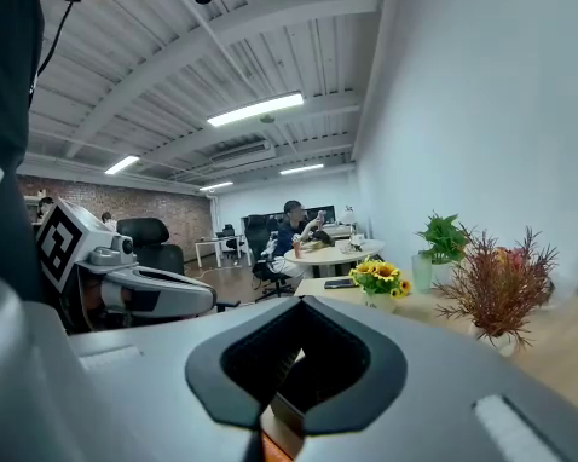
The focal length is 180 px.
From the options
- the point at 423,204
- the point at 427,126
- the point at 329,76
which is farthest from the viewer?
the point at 329,76

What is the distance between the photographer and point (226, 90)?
200.8 centimetres

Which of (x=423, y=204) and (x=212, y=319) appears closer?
(x=212, y=319)

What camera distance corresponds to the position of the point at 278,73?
6.170 ft

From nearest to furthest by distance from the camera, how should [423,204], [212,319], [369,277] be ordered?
[212,319]
[369,277]
[423,204]

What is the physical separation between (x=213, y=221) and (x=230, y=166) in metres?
1.973

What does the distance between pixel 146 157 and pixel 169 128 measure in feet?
3.690

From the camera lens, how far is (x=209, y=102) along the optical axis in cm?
217.7

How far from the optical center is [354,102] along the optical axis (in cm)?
233.7

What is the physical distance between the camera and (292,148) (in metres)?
3.949

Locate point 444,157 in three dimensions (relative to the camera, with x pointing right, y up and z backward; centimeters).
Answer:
(104.3, 46.6, -89.9)

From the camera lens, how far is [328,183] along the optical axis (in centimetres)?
453.0

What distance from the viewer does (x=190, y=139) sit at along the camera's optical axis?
293.2cm

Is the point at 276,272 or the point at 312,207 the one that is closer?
the point at 276,272

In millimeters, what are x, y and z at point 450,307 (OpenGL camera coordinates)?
(510, -269, -444)

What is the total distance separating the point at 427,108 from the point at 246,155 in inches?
141.45

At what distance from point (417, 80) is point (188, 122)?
3284 mm

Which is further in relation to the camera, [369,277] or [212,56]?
[212,56]

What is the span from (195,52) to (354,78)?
2202 millimetres

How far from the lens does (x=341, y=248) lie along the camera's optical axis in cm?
153.0

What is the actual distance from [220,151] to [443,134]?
4.267 metres

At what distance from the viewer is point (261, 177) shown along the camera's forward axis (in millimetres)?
4844

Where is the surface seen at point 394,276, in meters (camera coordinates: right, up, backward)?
(0.323, -0.148, -0.506)
